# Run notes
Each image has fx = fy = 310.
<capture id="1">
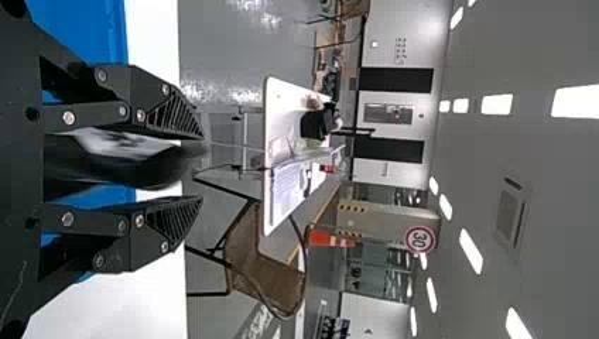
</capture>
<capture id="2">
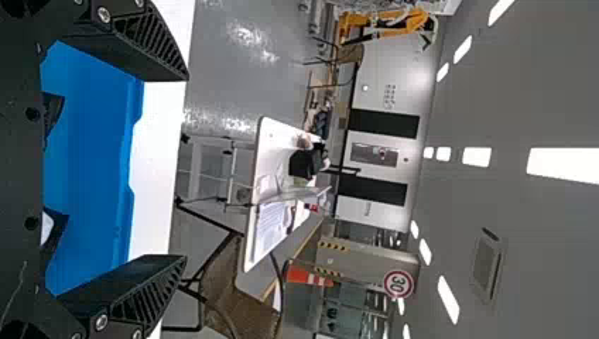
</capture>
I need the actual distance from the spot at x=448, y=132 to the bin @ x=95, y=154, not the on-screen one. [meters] 7.14m.
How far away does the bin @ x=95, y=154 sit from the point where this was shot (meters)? 0.34m.
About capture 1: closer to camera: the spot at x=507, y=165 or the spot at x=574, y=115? The spot at x=574, y=115.
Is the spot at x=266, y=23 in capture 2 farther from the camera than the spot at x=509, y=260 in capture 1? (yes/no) No.
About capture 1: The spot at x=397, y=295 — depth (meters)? 9.91m.
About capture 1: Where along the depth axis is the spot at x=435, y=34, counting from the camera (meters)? 8.39m.
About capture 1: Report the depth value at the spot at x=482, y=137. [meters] 4.94m.
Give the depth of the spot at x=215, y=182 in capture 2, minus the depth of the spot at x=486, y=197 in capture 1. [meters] -2.22m.
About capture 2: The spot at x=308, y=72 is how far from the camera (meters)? 4.37m.
